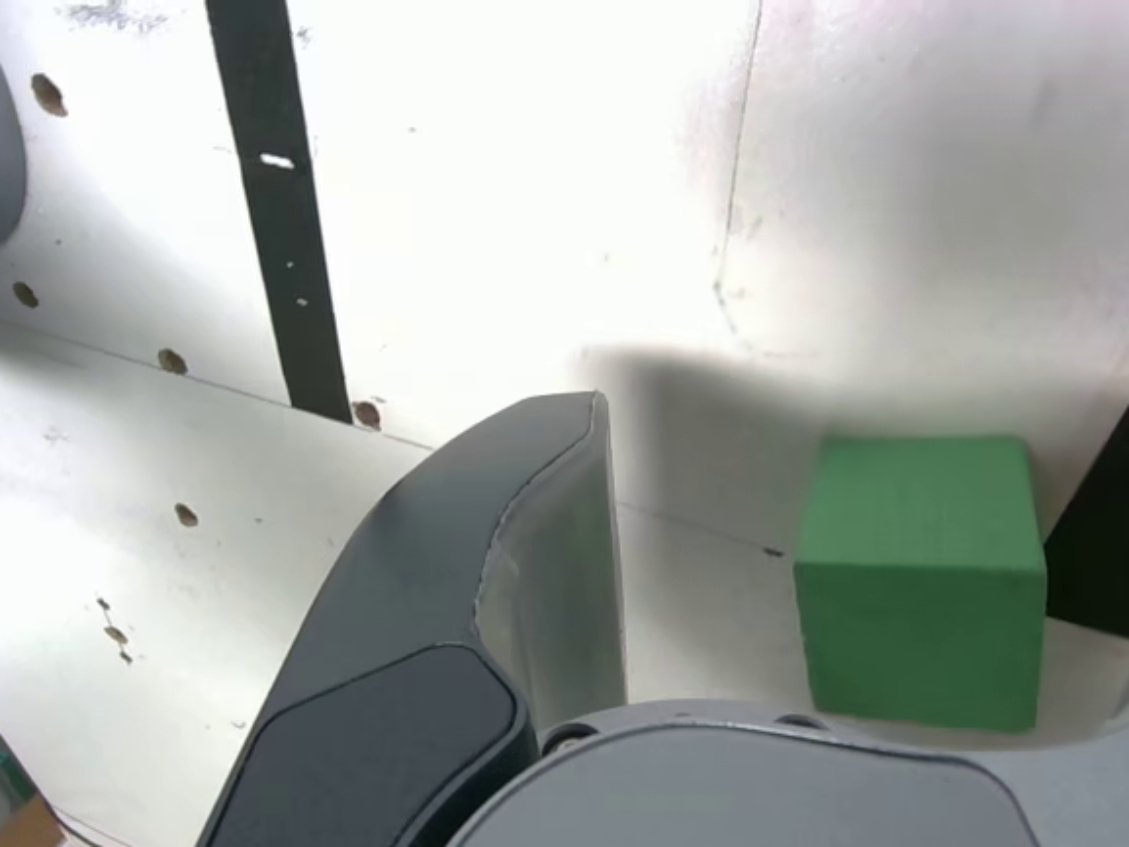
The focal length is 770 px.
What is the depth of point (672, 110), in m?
0.135
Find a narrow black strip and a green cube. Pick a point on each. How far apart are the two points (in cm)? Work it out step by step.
Narrow black strip: at (255, 53), depth: about 15.6 cm
Green cube: at (920, 556), depth: about 12.6 cm
Difference across the image: about 15.9 cm
Depth difference = 15.6 - 12.6 = 3.0 cm
Distance = sqrt(difference across the image^2 + depth difference^2) = sqrt(15.9^2 + 3.0^2) = 16.2 cm
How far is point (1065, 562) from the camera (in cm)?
16.0
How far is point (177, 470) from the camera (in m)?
0.248
